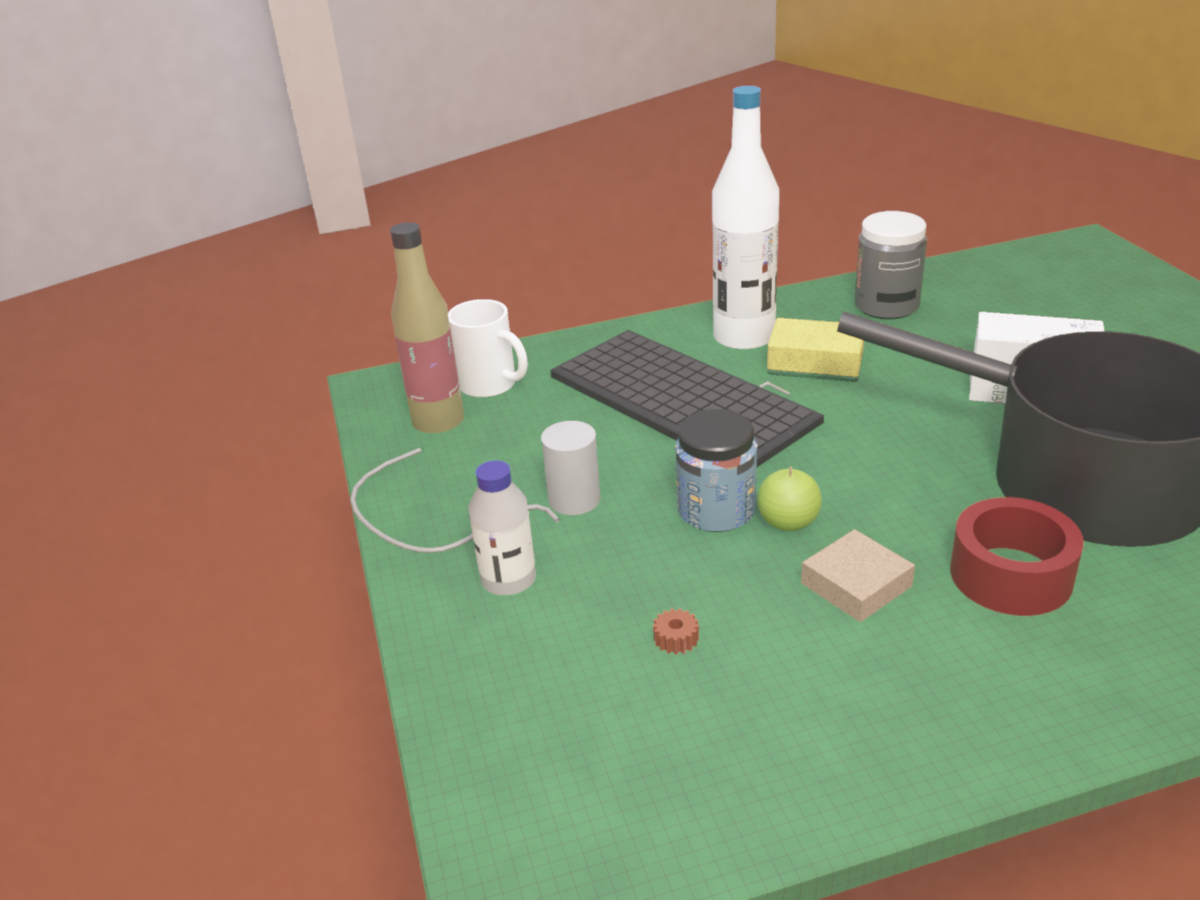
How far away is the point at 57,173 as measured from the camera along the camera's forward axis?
9.998 feet

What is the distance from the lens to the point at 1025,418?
1.01 meters

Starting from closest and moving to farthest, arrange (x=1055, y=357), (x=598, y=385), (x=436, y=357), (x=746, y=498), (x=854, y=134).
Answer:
1. (x=746, y=498)
2. (x=1055, y=357)
3. (x=436, y=357)
4. (x=598, y=385)
5. (x=854, y=134)

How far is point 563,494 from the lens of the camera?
42.58 inches

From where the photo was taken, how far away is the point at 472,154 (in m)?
3.85

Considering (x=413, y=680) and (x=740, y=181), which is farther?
(x=740, y=181)

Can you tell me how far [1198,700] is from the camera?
850 mm

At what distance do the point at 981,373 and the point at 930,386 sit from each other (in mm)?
189

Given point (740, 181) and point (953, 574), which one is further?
point (740, 181)

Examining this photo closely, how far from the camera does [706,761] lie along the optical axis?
2.730ft

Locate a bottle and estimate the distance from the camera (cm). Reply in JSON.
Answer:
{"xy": [423, 338], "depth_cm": 116.7}

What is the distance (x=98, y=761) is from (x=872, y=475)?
1263 mm

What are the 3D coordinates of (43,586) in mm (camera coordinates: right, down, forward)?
(-1025, 251, 2038)

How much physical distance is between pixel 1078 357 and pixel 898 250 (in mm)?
287

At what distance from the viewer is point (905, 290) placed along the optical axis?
1.36 metres

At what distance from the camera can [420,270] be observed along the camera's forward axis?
1.14 meters

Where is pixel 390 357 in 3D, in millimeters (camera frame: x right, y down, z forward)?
(-507, -224, 2677)

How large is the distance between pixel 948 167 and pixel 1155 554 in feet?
8.95
